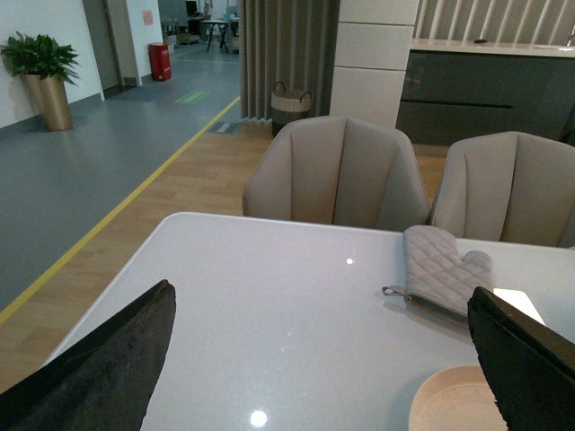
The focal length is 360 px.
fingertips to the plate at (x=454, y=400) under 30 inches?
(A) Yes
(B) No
A
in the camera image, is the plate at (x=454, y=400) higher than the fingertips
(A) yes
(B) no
B
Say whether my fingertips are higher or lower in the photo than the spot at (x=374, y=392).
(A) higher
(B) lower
A
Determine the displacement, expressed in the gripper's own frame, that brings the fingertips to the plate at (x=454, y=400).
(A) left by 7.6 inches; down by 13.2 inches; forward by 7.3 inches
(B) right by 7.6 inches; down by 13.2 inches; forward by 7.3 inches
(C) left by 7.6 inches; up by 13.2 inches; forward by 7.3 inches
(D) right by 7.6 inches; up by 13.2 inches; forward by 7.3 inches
B
